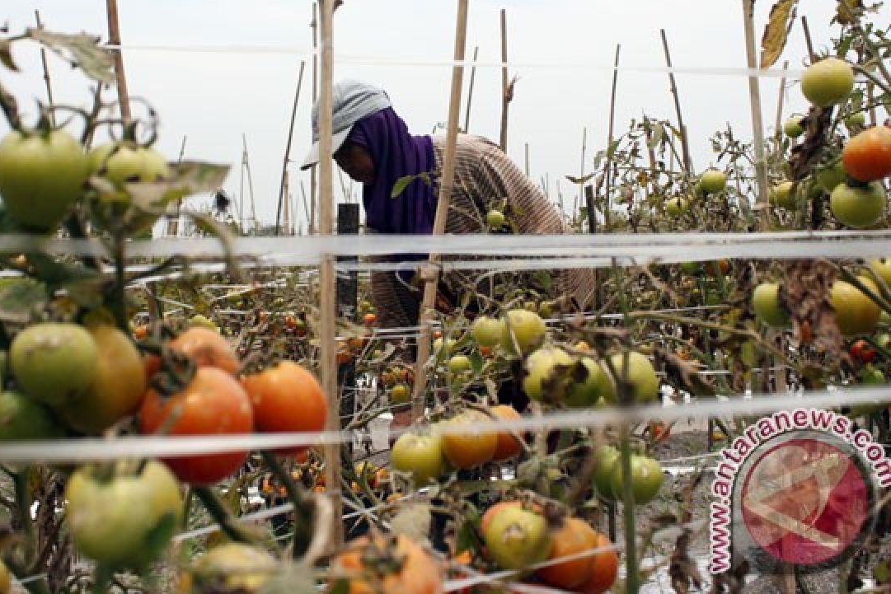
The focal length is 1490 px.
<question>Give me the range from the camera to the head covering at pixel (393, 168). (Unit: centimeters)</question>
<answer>Around 362.7 cm</answer>
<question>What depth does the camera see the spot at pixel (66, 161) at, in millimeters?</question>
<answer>Around 1390 mm</answer>
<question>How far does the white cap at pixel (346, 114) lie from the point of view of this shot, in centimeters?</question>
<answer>Around 352.0 cm</answer>
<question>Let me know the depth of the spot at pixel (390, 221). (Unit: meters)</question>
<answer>Around 3.697 m</answer>
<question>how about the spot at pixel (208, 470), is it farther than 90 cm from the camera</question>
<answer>Yes</answer>
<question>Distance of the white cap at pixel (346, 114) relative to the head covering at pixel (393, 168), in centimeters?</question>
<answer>Around 19.6 cm</answer>
